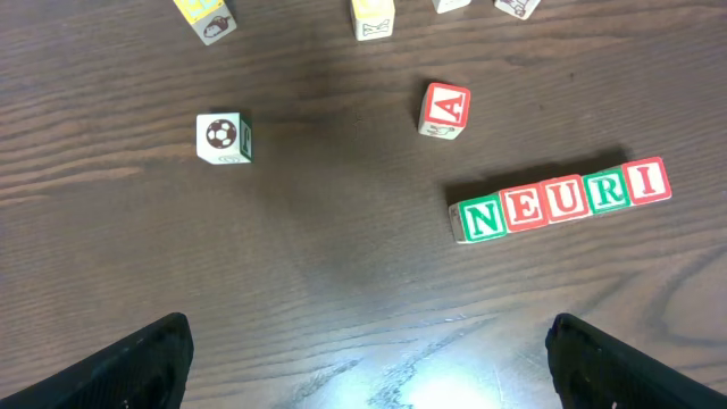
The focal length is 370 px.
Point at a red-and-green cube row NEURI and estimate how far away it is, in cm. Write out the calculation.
Pixel: (569, 198)
Opposite edges: (555, 179), (564, 221)
Apparent size = sqrt((564 - 555)^2 + (221 - 179)^2) = 43 px
Actual size ≈ 3.0 cm
Distance from the camera = focal length * actual size / apparent size = 370 * 3.0 / 43 = 25.8 cm
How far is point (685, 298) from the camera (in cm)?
28.0
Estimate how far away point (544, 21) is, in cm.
30.3
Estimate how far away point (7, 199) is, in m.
0.280
